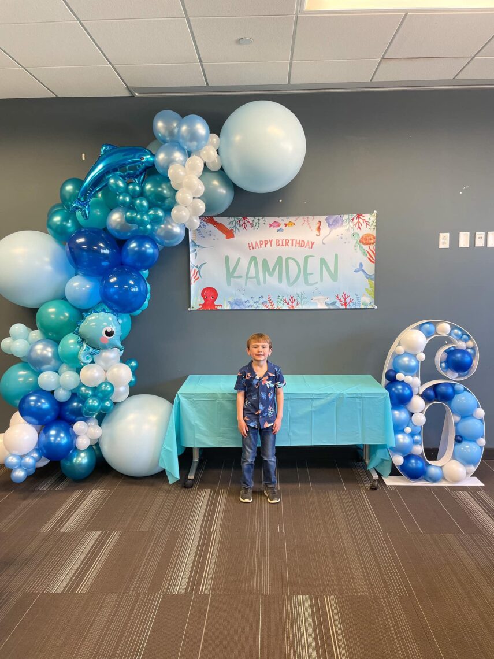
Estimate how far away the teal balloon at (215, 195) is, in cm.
299.6
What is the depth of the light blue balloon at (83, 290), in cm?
286.3
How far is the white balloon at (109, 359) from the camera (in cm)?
288.7
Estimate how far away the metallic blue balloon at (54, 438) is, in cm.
291.8
